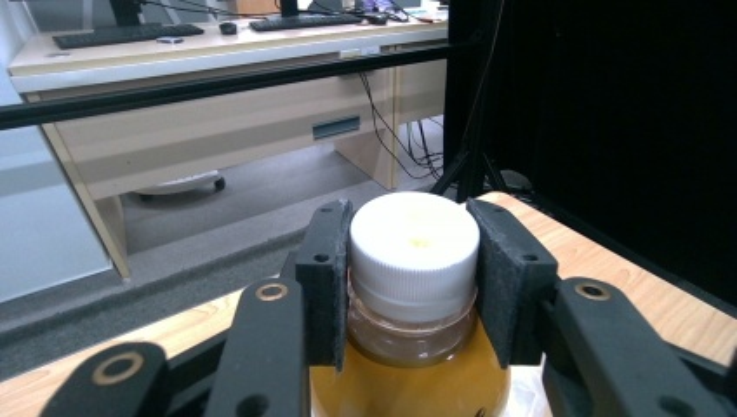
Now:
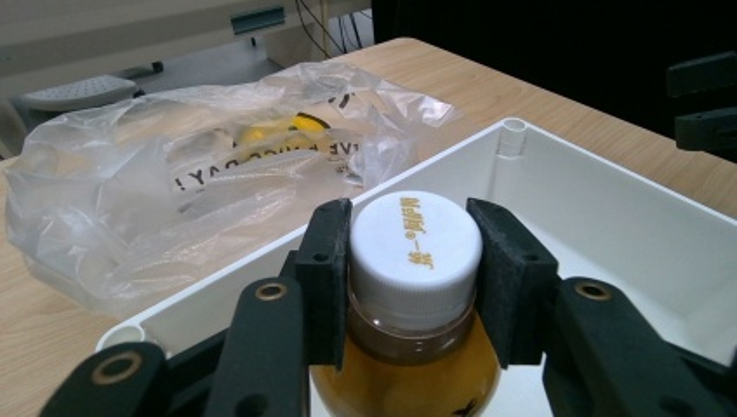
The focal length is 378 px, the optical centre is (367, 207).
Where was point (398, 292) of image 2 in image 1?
moved
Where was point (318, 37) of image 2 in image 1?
[388, 141]
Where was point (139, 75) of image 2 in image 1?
hidden
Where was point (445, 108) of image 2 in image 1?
hidden
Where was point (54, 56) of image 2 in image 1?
[163, 159]
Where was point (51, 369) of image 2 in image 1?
out of view
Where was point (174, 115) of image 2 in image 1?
hidden
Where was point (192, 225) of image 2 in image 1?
out of view
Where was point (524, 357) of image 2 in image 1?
on the gripper
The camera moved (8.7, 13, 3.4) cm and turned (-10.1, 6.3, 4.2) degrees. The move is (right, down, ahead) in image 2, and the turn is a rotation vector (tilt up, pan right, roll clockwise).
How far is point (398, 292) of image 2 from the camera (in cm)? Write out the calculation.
Match in image 1: it moved, so can't triangulate
Depth by eye: about 7.6 cm
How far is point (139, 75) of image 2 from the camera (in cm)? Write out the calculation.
Match in image 1: hidden, so can't triangulate
Depth by eye: about 188.6 cm
